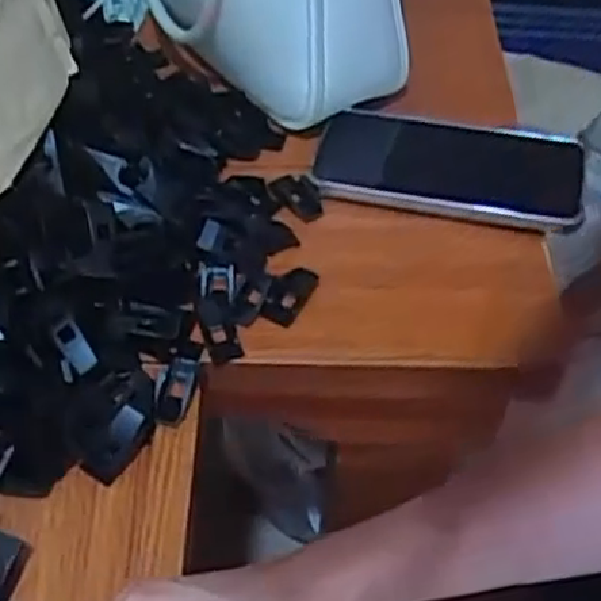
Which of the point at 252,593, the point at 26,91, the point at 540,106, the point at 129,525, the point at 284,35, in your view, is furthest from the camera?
the point at 540,106

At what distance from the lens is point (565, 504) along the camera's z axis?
1.314ft

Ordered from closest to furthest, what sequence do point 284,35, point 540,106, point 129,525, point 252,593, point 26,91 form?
point 252,593 < point 129,525 < point 26,91 < point 284,35 < point 540,106

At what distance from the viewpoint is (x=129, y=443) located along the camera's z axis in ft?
1.485

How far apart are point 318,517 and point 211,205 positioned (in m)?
0.533

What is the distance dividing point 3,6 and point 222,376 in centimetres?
22.5

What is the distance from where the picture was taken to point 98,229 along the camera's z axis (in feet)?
1.675

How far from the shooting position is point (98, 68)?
598 millimetres

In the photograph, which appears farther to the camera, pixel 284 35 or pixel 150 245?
pixel 284 35

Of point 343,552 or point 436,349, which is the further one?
point 436,349

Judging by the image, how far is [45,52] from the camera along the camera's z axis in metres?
0.500

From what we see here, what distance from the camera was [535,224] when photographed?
561mm

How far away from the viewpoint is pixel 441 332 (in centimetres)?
52.8

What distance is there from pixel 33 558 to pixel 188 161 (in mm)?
258

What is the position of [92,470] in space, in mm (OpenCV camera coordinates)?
(-102, 84, 450)

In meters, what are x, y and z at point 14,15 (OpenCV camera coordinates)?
(-0.149, -0.148, 0.476)

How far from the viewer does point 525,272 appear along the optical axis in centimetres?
55.4

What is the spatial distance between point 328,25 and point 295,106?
59mm

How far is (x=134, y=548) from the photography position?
0.424 m

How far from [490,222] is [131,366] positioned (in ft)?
0.759

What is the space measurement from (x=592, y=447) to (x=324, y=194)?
24.4 cm

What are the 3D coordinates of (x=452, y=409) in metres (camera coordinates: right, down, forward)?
(0.089, 0.064, 0.550)

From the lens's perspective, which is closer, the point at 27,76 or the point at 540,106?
the point at 27,76
